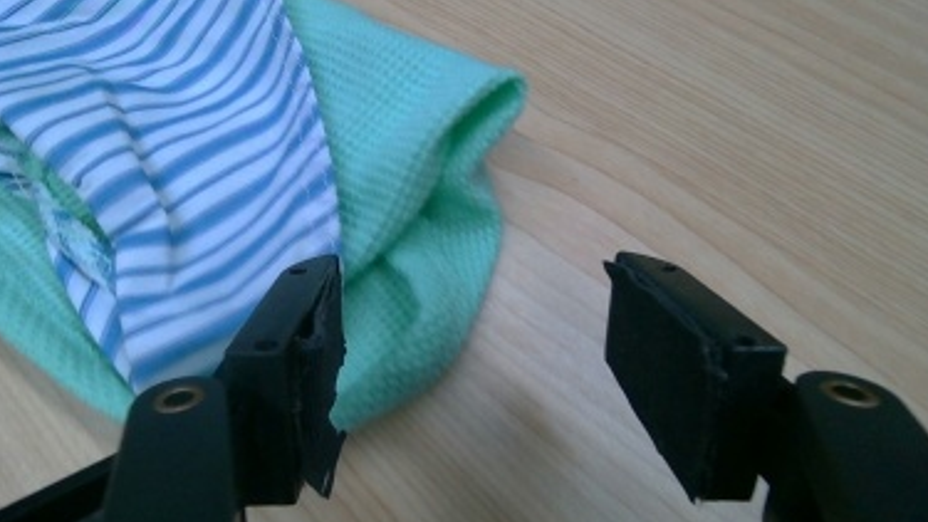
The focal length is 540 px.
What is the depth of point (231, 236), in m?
0.114
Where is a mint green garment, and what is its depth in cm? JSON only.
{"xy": [421, 105], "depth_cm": 12.0}
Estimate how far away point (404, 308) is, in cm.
11.9
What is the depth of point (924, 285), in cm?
14.6
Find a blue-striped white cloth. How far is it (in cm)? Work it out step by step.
Position in the image: (120, 82)
Edges: (41, 214), (280, 13)
Size in the image = √((280 − 41)² + (214 − 13)²) = 312 px
Actual size ≈ 7.3 cm
Distance from the camera = focal length × actual size / size in the image = 540 × 7.3 / 312 = 12.6 cm
